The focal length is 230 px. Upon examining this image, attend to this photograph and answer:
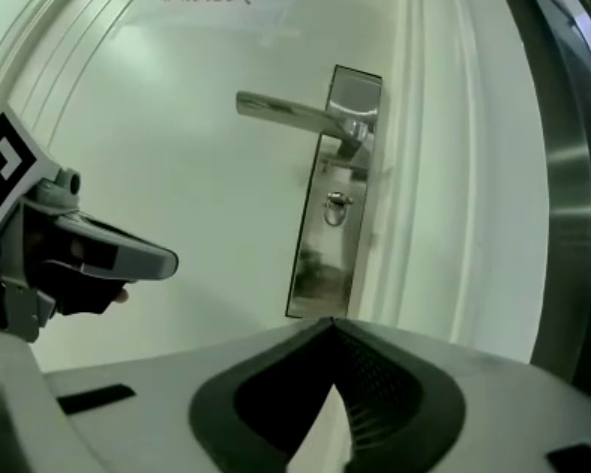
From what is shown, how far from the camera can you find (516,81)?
0.232 metres

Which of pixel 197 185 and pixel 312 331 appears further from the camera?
pixel 197 185

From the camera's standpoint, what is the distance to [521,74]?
233 millimetres

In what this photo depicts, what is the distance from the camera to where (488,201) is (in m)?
0.219

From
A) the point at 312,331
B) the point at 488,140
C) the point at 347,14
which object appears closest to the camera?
the point at 312,331

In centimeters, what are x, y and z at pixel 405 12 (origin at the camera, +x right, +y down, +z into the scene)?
(16.7, -36.6, 23.9)

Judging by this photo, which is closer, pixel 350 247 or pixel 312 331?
pixel 312 331

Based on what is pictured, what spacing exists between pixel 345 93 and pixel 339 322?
28.1 centimetres

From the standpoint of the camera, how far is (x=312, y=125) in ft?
0.665

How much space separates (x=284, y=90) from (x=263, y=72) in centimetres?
4.3

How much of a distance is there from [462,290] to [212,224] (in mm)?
296

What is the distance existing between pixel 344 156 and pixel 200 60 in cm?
25.5

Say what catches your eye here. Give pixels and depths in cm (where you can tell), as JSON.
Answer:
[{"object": "key", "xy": [335, 201], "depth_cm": 25.3}, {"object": "handle", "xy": [293, 110], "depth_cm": 19.3}, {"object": "steel post", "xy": [572, 210]}]

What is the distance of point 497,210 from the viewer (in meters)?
0.223

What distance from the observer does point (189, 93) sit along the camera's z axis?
267mm

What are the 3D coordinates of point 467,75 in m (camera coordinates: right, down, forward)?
(0.230, -0.220, 0.210)

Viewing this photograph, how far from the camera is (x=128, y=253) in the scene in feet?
0.536

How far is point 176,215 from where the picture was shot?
10.52 inches
